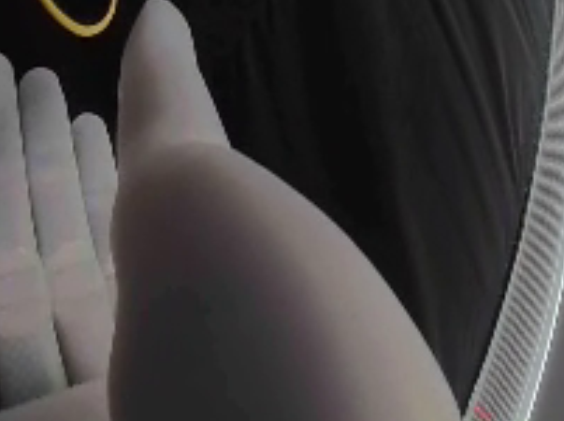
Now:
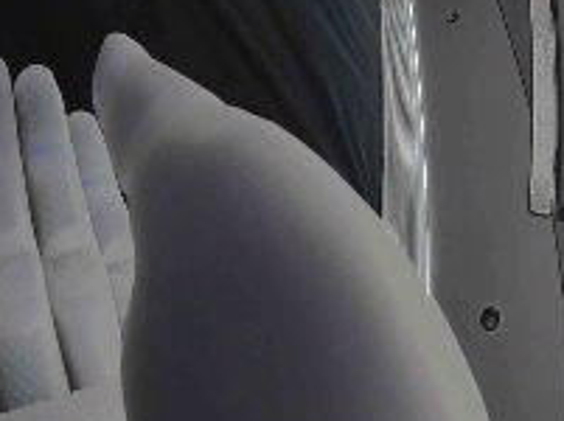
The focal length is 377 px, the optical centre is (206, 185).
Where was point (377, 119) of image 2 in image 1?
[538, 104]
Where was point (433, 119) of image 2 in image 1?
out of view
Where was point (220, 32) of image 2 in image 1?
out of view
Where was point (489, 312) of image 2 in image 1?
out of view
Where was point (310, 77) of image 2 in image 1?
[482, 32]
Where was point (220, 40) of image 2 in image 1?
out of view
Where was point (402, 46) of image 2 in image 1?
out of view
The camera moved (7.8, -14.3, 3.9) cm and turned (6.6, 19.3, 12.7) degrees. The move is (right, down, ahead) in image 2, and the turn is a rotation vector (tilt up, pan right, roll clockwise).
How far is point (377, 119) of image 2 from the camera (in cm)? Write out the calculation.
Match in image 1: (538, 104)
Lens distortion: too large to triangulate
Depth by eye ≈ 193.3 cm
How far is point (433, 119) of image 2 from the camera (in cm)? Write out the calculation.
Match in image 1: out of view, so can't triangulate
Depth by eye ≈ 170.1 cm
